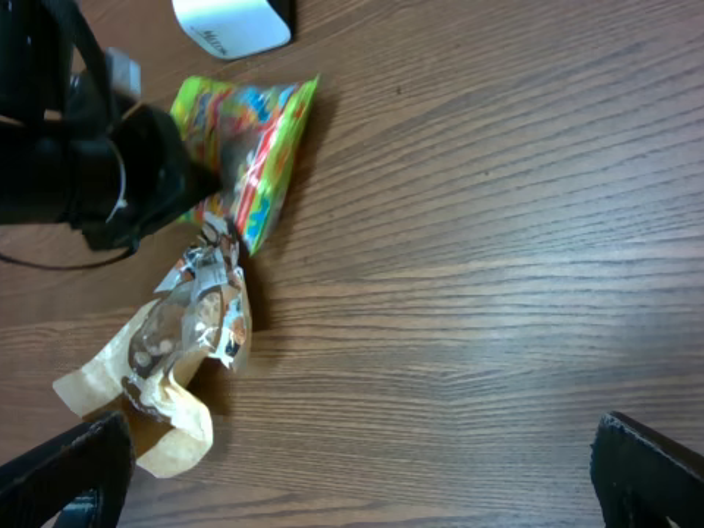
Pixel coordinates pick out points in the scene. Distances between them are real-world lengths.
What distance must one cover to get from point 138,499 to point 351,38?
467 millimetres

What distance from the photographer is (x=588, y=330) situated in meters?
0.287

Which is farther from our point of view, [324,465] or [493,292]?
[324,465]

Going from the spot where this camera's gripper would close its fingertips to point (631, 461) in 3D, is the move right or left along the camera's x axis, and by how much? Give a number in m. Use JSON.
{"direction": "right", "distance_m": 0.047}

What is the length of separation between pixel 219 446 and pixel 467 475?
220mm

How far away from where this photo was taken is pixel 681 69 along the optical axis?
10.76 inches

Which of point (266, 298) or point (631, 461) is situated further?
point (266, 298)

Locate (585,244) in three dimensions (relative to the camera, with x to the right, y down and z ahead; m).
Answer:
(0.145, -0.012, 0.291)

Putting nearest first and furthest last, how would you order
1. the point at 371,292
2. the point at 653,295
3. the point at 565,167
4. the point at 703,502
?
the point at 703,502 < the point at 653,295 < the point at 565,167 < the point at 371,292

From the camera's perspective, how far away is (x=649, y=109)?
0.917 ft

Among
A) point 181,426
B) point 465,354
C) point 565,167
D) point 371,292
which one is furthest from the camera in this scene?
point 181,426

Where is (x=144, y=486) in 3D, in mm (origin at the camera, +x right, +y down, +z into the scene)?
(-200, 215, 461)

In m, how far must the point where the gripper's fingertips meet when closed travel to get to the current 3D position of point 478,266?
0.244

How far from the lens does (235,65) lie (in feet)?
1.456

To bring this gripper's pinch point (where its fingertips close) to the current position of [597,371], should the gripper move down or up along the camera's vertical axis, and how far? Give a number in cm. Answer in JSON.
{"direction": "down", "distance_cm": 3.1}

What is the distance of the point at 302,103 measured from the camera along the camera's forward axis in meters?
0.373

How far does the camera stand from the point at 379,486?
0.345 metres

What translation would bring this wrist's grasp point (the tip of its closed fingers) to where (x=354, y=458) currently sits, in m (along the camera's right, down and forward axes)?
(0.001, 0.111, 0.261)

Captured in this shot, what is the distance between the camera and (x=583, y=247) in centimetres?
29.2

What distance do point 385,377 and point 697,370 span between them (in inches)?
7.55

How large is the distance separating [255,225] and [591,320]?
0.251 metres

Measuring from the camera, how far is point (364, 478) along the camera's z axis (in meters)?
0.351

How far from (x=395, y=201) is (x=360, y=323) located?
9.5 centimetres

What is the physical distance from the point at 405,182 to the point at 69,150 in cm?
21.7

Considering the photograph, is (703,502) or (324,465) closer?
(703,502)

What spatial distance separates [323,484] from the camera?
36.7 cm

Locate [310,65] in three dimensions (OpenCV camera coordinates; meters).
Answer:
(-0.035, -0.169, 0.403)
